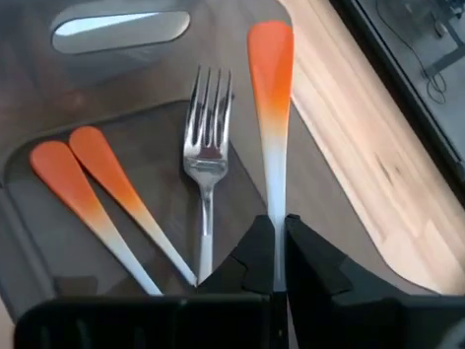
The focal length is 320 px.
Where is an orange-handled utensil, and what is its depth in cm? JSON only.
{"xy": [271, 74], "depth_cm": 12.9}
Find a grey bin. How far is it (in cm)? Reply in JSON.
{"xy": [125, 122], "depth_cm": 17.9}
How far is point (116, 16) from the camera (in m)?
0.198
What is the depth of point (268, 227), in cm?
9.6
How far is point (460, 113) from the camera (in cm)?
240.0
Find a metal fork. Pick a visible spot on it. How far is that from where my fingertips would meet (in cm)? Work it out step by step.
Where the fingertips would meet: pixel (281, 227), depth ≈ 10.9 cm
Metal fork: pixel (206, 142), depth ≈ 19.0 cm
Ahead = object depth − fingertip depth = 19.0 − 10.9 = 8.1 cm
Right of the fingertips ≈ -3.7 cm
Down from the fingertips ≈ -3.7 cm
Total distance = √(ahead² + right² + down²) = √(8.1² + (-3.7)² + (-3.7)²) = 9.6 cm
